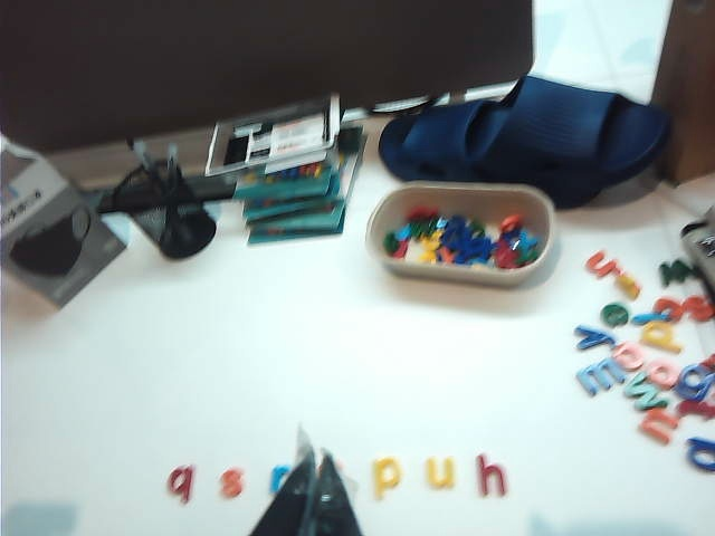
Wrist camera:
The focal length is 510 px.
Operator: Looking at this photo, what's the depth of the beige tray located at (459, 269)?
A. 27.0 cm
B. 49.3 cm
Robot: B. 49.3 cm
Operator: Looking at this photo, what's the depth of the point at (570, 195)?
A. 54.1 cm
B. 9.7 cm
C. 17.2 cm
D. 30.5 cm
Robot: A. 54.1 cm
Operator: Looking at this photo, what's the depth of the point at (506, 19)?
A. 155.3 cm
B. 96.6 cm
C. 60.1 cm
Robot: C. 60.1 cm
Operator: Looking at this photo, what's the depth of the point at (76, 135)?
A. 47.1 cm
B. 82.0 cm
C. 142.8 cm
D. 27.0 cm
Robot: B. 82.0 cm
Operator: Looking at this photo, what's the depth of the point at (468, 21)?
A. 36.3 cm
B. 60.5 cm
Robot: B. 60.5 cm
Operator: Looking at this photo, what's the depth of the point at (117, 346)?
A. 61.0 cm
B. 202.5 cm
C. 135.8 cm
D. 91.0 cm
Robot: A. 61.0 cm
